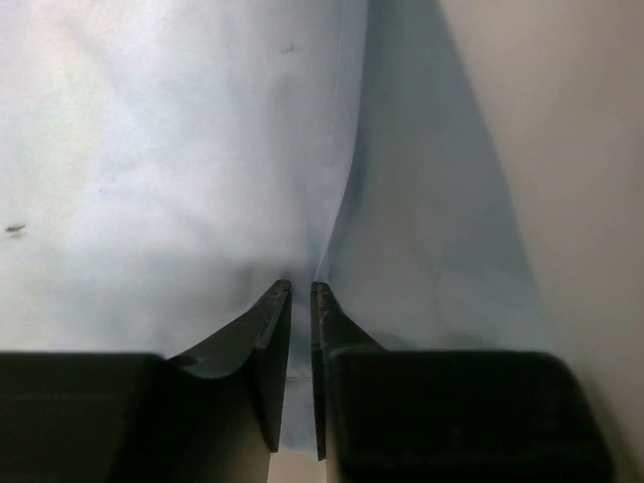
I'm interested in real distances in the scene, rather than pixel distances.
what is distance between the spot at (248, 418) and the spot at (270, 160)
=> roughly 9.5 cm
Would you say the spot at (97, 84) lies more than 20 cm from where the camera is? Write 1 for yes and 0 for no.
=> 0
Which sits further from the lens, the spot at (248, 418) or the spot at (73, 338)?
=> It's the spot at (73, 338).
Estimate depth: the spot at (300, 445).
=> Estimated at 15.8 cm.
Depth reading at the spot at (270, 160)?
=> 14.2 cm from the camera.
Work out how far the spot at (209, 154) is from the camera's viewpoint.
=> Depth: 13.9 cm.
